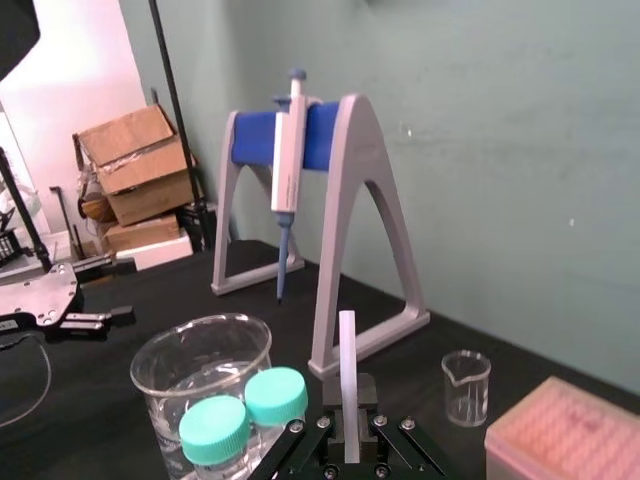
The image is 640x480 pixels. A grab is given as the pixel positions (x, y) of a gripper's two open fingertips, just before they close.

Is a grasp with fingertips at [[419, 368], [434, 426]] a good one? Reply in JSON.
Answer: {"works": false, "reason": "slips"}

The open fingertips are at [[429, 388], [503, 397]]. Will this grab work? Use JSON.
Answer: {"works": true}

